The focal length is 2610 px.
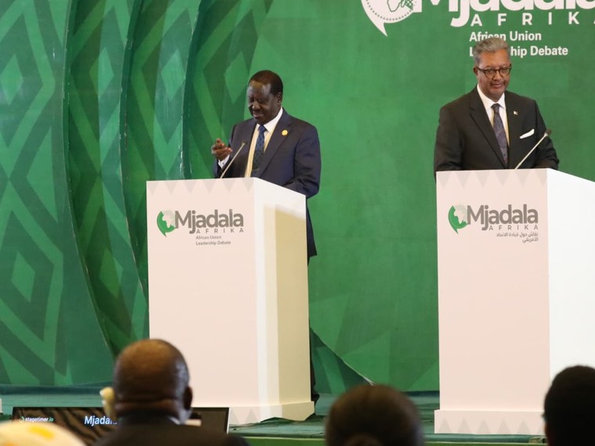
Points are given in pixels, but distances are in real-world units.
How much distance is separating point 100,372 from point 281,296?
4125 mm

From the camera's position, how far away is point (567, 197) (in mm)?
10180

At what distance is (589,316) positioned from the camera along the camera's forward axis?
10.6m

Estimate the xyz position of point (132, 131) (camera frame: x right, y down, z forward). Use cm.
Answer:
(-100, -55, 1578)

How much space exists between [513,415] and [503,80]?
1670 millimetres

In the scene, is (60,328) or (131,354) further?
(60,328)

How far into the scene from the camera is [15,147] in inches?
605

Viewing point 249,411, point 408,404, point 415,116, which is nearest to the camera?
point 408,404

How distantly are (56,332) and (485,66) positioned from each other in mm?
5111

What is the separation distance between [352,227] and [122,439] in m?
10.4

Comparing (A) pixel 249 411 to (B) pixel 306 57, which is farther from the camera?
(B) pixel 306 57

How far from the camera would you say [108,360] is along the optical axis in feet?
50.4

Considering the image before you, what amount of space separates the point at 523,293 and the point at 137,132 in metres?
6.10

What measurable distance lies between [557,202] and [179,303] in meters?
1.91

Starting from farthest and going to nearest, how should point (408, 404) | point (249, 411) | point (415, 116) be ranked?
point (415, 116)
point (249, 411)
point (408, 404)

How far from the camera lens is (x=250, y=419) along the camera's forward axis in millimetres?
10858

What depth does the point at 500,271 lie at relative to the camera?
10.1m

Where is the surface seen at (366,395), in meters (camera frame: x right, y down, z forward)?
(0.12, 0.29, 4.42)

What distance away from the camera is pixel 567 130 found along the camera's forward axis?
14965 millimetres

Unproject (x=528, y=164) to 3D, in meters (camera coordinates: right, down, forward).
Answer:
(0.98, -0.25, 11.05)

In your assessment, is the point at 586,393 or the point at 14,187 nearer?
the point at 586,393

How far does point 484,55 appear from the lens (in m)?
10.9

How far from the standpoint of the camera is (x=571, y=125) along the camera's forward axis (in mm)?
14950
